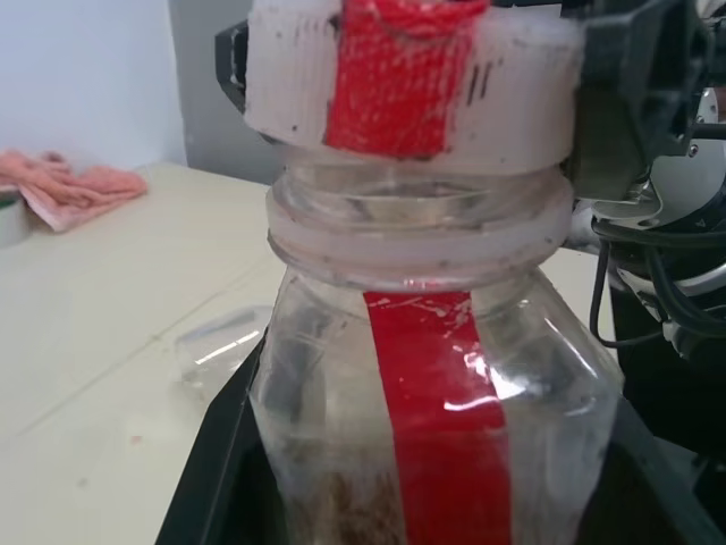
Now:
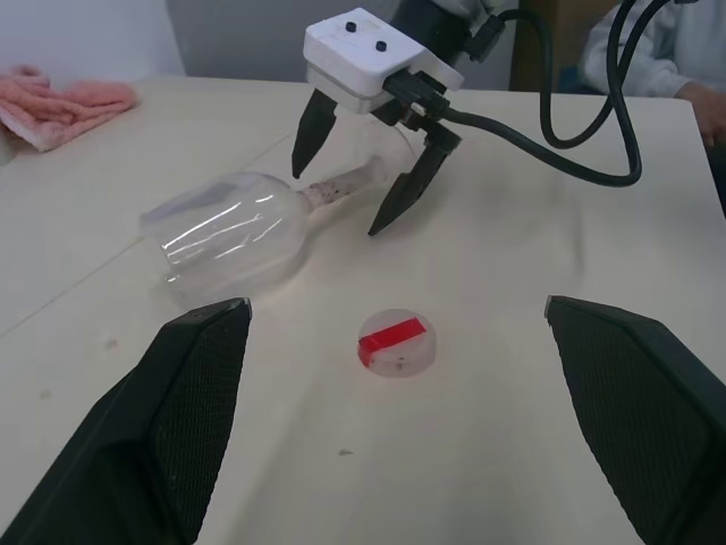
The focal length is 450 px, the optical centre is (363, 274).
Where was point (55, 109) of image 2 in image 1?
[75, 195]
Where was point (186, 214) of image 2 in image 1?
[215, 337]
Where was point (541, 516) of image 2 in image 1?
out of view
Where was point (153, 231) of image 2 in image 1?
[188, 350]
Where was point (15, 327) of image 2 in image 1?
[45, 414]
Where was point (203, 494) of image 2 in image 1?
on the gripper
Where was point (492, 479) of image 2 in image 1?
out of view
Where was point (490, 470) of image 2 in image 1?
out of view
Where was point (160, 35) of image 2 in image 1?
[171, 129]
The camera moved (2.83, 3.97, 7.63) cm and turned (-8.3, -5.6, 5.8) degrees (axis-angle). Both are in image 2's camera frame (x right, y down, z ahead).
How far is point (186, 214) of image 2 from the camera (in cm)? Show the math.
In image 1: (215, 337)
Lens distortion: small
With the camera's turn undone = (215, 337) rotated by (8.3, 5.6, -5.8) degrees = (267, 283)
Parallax in x = 267 - 186 = 81 px
Pixels from centre = 267 - 363 = -96 px
Depth = (focal length * move right - pixels from centre * move ahead) / parallax = (450 * 2.83 - (-96) * 7.63) / 81 = (1273.5 - (-732.48)) / 81 = 2005.98 / 81 = 24.8 cm
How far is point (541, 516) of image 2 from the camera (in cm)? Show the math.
In image 1: out of view, so can't triangulate
Depth: about 15.7 cm
